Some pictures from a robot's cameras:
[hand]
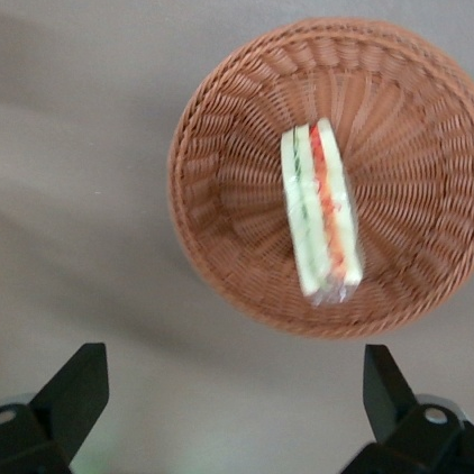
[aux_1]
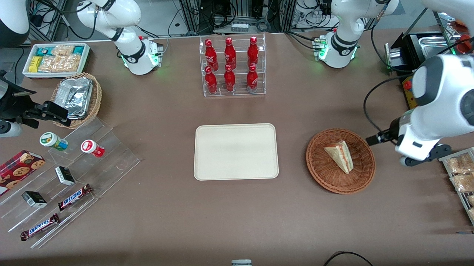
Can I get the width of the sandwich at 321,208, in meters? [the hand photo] 0.053 metres
